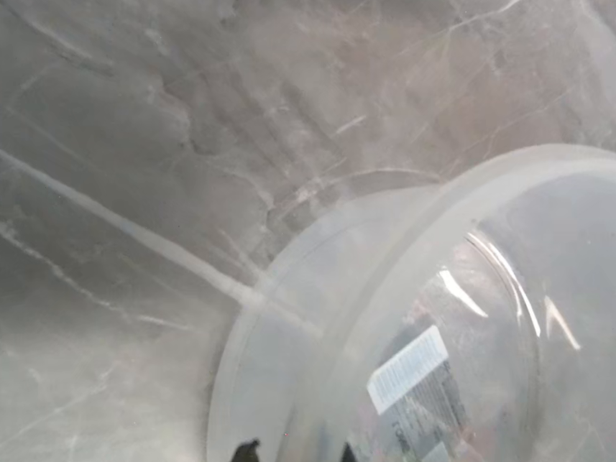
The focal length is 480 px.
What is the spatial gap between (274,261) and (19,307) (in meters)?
0.073

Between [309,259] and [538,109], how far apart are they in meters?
0.125

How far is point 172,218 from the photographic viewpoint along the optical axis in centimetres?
14.6

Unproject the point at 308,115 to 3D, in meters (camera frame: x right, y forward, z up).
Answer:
(0.000, 0.163, 0.038)

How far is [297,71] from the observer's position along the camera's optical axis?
0.161 meters

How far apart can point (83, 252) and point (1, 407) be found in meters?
0.042

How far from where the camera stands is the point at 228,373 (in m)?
0.155

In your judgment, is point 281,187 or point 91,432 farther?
point 281,187

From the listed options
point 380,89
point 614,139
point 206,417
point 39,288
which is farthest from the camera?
point 614,139

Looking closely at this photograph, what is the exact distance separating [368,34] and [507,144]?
76mm

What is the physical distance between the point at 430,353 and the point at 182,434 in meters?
0.090

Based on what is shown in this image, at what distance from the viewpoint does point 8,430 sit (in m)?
0.131

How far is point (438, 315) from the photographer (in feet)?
0.596

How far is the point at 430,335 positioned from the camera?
181 millimetres

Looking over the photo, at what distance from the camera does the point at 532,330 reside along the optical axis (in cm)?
20.5

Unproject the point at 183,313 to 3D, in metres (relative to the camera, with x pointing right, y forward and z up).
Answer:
(-0.038, 0.149, -0.023)

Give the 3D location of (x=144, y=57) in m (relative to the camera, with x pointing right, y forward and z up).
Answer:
(-0.049, 0.141, 0.049)

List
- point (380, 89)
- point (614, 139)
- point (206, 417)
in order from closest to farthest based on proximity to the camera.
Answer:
point (206, 417), point (380, 89), point (614, 139)

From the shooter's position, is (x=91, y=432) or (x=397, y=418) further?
(x=397, y=418)

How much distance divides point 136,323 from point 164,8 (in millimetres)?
90

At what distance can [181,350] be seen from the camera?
0.488 ft

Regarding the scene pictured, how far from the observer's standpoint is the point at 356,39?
0.171 metres

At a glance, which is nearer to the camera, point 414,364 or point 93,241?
point 93,241
